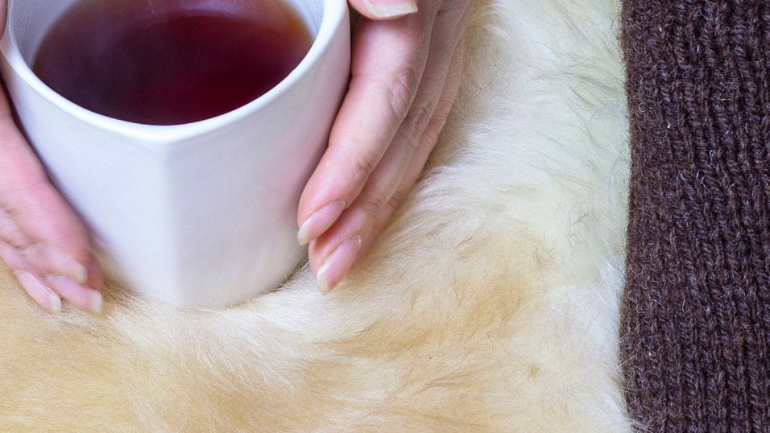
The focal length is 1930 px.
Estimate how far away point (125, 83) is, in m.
0.49
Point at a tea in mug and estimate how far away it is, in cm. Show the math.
Position in the image: (172, 45)
Edges: (33, 62), (308, 31)
Size in the image = sqrt((308 - 33)^2 + (62 - 31)^2) = 277 px
Actual size ≈ 7.1 cm
Distance from the camera = focal length * actual size / size in the image = 1930 * 7.1 / 277 = 49.5 cm
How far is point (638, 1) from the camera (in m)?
0.58
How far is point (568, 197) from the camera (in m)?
0.58
